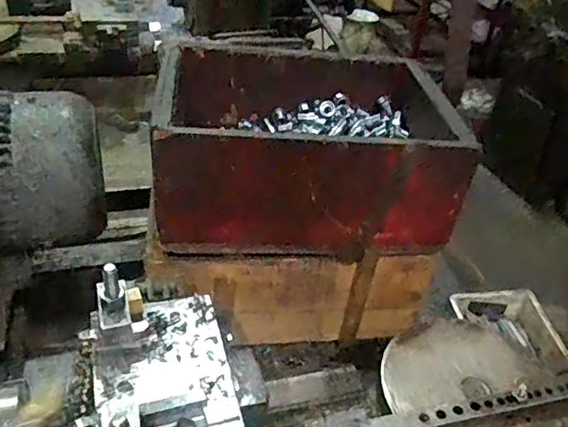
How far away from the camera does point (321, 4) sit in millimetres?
1421

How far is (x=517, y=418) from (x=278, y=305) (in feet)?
0.979

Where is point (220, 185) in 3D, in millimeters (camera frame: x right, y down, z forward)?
(-68, -30, 599)

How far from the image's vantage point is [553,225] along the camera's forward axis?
227.3cm

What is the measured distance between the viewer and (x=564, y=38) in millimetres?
2058

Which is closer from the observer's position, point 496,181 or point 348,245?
point 348,245

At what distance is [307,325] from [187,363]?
0.289 metres

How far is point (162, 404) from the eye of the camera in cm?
45.6

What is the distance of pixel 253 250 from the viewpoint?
2.154 feet

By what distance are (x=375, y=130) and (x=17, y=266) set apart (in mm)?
487

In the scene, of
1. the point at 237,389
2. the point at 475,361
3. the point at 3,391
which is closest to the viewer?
the point at 3,391

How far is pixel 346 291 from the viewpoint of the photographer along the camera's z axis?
2.373 feet

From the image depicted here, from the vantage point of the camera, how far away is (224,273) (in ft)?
2.174

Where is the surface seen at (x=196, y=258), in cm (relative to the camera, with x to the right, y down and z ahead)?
(-10.0, 5.2, 64.7)

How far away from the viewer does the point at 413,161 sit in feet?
1.983

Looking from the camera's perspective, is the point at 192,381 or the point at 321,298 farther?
the point at 321,298

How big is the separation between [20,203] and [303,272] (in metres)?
0.334

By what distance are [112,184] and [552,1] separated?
6.226ft

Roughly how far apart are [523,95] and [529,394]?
6.904ft

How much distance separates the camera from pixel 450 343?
62.5 centimetres

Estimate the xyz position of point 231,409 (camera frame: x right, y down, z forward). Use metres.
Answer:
(-0.043, 0.160, 0.463)

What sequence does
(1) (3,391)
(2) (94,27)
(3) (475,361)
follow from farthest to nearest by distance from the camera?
(2) (94,27), (3) (475,361), (1) (3,391)

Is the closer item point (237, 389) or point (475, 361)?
point (237, 389)
